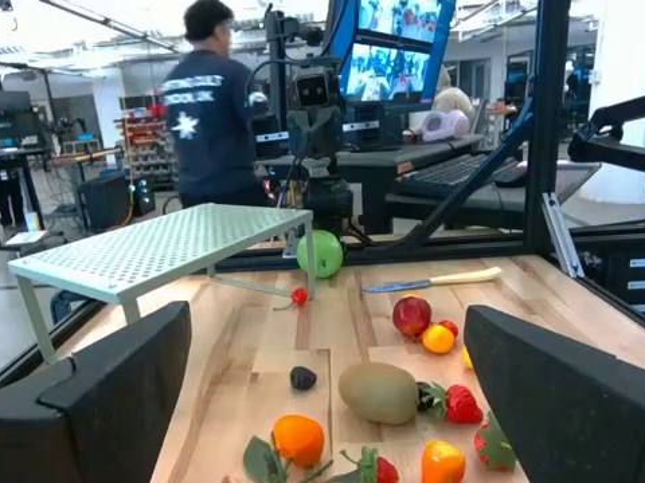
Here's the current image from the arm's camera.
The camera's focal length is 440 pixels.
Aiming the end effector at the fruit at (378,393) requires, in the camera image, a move down.
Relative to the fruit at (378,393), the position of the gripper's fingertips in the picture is higher.
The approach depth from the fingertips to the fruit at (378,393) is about 21.9 cm.
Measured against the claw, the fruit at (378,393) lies right.
